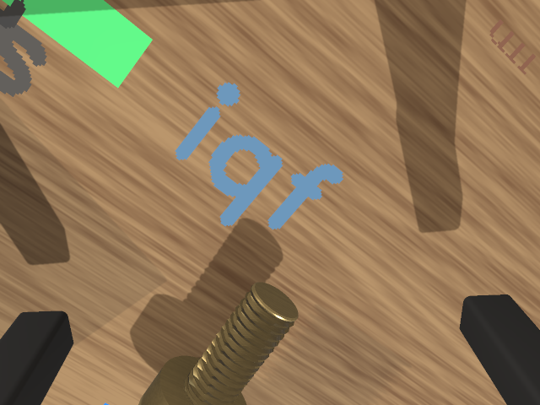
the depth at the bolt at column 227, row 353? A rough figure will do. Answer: about 10 centimeters
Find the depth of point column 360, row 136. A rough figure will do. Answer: about 10 centimeters
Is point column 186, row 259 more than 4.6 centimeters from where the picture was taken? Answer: yes
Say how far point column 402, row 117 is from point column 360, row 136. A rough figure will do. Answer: about 1 centimeter
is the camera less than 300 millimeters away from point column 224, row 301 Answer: yes
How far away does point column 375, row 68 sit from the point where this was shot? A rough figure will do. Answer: about 10 centimeters
